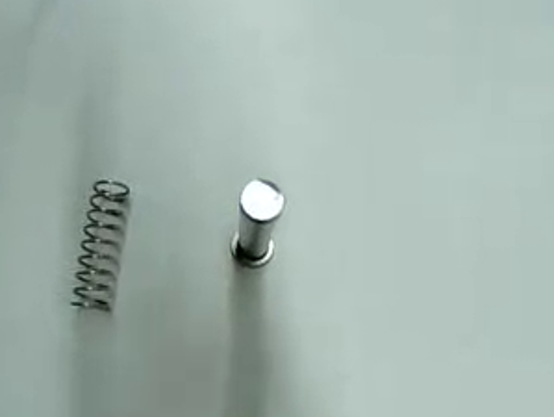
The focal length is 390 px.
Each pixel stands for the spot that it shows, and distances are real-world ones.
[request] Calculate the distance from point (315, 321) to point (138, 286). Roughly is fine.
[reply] 0.07 meters
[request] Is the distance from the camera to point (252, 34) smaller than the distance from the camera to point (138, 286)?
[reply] nope
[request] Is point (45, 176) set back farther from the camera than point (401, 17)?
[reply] nope
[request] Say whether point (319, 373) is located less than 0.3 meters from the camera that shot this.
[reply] yep
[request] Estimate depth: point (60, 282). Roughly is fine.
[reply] 0.14 meters
